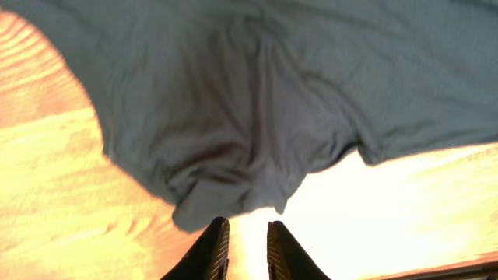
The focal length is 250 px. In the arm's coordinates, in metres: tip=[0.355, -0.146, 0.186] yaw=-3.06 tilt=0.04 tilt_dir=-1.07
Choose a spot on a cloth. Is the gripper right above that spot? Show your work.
Cloth: at (241, 88)
Going straight down, the gripper lands at: (252, 100)
Offset right in the image: about -0.012 m
Offset up in the image: about 0.012 m
Image right, in the arm's axes = (cos(yaw), sin(yaw)) = (cos(-3.06), sin(-3.06)) = (-0.997, -0.082)
Image up, in the arm's axes = (-sin(yaw), cos(yaw)) = (0.082, -0.997)
Move = offset right * image right + offset up * image up = -0.012 * (-0.997, -0.082) + 0.012 * (0.082, -0.997) = (0.013, -0.011) m
Target = tip + move = (0.355, -0.146) + (0.013, -0.011) = (0.368, -0.157) m
Length of the move = sqrt(0.013^2 + (-0.011)^2) = 0.017 m
Lined up (within 0.02 m)? 0.017 < 0.02, so yes
